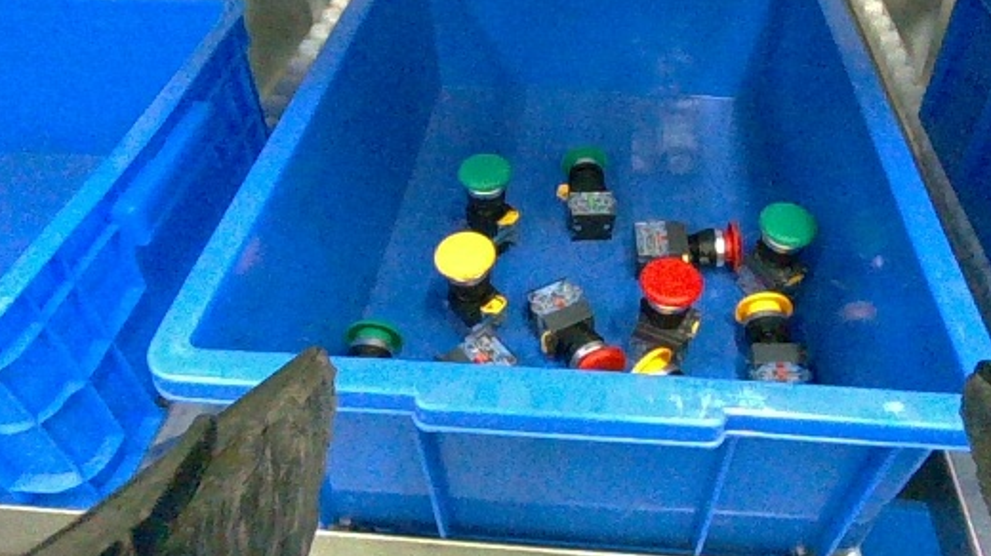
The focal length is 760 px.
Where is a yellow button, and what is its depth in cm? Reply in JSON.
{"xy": [465, 258], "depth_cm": 51.5}
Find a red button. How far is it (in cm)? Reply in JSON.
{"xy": [669, 286], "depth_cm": 48.8}
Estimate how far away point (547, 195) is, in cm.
64.9
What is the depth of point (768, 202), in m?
0.633
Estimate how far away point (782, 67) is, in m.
0.647
